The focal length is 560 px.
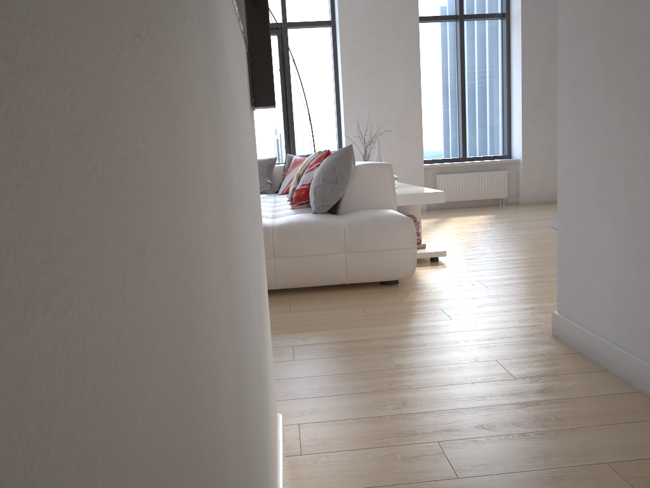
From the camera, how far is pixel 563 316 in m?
2.26

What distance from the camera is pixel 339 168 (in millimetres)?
3489

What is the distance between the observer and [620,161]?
1.82 metres

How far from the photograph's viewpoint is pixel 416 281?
345 cm

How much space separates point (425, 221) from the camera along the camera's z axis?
6317mm

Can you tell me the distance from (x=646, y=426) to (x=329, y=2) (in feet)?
22.2

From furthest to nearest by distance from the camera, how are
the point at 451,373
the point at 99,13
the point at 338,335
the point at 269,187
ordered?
the point at 269,187 > the point at 338,335 > the point at 451,373 > the point at 99,13

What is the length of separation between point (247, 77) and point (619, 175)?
1298mm

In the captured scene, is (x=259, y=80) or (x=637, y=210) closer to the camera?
(x=259, y=80)

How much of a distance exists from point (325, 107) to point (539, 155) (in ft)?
9.39

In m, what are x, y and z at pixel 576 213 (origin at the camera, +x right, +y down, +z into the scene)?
(0.95, -0.12, 2.12)

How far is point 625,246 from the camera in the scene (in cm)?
183

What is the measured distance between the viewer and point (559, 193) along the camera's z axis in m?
2.24

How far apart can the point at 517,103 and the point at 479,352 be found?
5948mm

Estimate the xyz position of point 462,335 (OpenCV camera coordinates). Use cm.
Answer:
(59, 39, 240)

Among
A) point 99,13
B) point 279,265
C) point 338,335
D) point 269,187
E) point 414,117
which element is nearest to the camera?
point 99,13

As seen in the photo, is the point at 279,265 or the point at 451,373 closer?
the point at 451,373

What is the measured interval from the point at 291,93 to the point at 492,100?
8.97 ft

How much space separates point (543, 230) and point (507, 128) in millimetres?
2865

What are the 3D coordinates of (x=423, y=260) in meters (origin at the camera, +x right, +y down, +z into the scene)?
(0.71, 0.12, 4.08)

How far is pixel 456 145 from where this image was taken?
770 cm

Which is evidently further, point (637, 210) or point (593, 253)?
point (593, 253)

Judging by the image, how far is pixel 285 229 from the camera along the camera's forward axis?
323 centimetres
